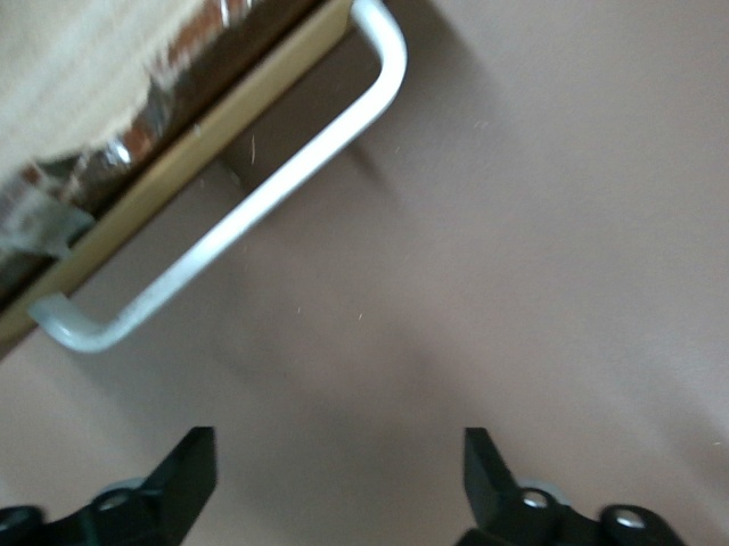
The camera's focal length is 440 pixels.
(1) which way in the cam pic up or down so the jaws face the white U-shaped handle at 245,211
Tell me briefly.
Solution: Looks like up.
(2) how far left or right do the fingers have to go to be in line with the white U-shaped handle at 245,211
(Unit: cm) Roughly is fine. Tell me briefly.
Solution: Just about 3 cm to the left.
